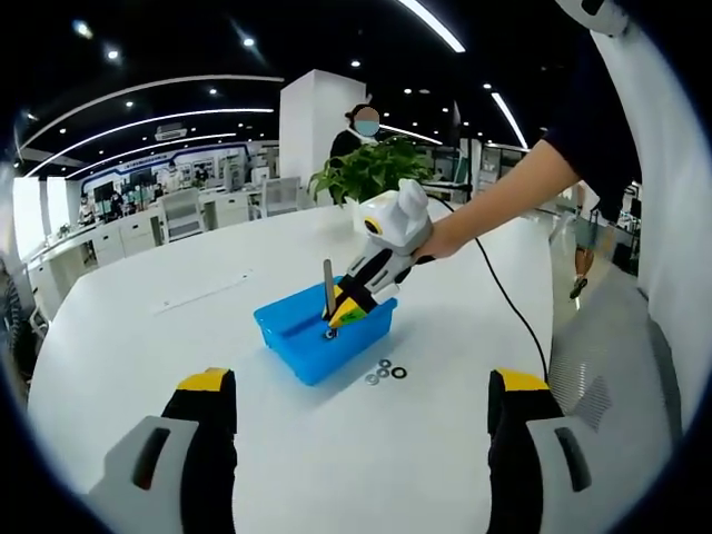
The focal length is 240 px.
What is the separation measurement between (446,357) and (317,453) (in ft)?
0.673

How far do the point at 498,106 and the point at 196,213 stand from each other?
5243mm

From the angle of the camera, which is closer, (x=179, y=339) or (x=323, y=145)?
(x=179, y=339)

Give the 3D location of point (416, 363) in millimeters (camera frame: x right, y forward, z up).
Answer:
(72, 282, -123)

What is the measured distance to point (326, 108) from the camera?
2843 millimetres

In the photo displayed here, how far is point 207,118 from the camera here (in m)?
3.810

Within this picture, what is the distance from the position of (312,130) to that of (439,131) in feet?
11.347

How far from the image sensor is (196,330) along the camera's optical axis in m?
0.310

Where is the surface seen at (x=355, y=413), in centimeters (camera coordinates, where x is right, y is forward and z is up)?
(-0.6, 21.3, -15.2)

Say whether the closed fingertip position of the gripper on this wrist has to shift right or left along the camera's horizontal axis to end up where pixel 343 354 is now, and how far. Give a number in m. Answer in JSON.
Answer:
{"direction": "left", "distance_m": 0.025}

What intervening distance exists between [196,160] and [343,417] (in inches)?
258.70

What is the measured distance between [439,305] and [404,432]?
26.0 cm

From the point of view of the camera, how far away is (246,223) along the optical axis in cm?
100.2

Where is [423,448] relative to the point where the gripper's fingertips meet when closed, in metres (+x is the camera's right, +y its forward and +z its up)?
(0.056, 0.054, -0.114)

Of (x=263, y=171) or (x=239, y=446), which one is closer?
(x=239, y=446)

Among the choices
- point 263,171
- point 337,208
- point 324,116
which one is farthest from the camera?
point 263,171

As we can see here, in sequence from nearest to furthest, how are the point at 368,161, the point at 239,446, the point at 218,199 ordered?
1. the point at 239,446
2. the point at 368,161
3. the point at 218,199

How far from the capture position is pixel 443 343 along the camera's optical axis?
1.034 feet

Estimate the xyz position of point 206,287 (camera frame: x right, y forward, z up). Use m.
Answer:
(-0.345, 0.443, -0.043)

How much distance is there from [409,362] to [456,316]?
0.466ft

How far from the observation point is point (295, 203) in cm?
272.7

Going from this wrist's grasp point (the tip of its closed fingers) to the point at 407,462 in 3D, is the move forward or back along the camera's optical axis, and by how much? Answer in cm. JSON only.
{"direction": "forward", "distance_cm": 4.2}

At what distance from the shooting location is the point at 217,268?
534mm

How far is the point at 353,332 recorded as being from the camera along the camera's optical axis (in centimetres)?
27.1

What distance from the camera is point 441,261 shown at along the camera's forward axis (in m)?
0.597

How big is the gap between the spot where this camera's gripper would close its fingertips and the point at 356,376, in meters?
0.164

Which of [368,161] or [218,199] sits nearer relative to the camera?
[368,161]
